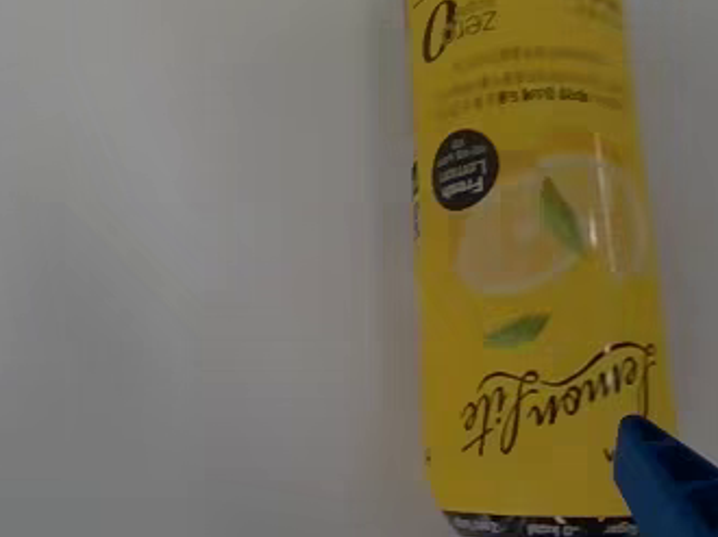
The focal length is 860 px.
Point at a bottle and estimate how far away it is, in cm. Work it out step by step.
Location: (529, 244)
Opposite edges: (418, 318), (659, 307)
Size in pixels = √((659 − 418)² + (318 − 307)²) = 241 px
True size ≈ 5.9 cm
Distance from the camera = focal length × true size / size in pixels = 860 × 5.9 / 241 = 21.1 cm
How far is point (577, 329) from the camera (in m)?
0.199
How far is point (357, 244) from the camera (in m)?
0.271
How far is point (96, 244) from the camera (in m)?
0.284
